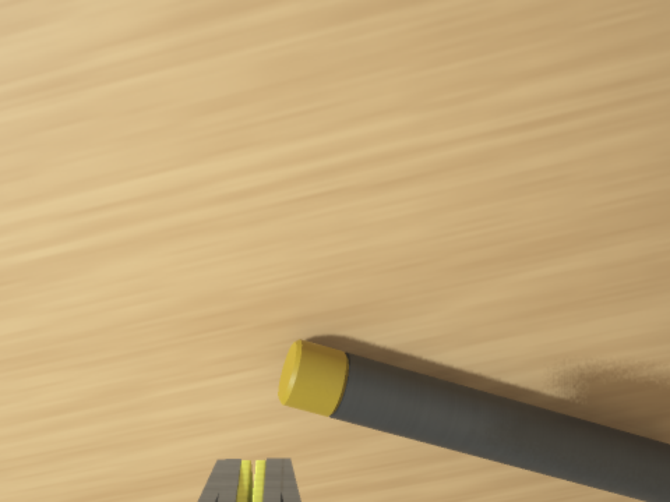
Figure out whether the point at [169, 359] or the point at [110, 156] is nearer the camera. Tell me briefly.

Should be the point at [110, 156].

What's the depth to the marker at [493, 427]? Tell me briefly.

The camera is 14.3 centimetres from the marker at [493, 427].

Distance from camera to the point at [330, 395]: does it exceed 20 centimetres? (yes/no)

No

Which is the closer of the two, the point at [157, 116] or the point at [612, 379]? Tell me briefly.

Pretty sure it's the point at [157, 116].

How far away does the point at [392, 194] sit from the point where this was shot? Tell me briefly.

About 13.2 centimetres.

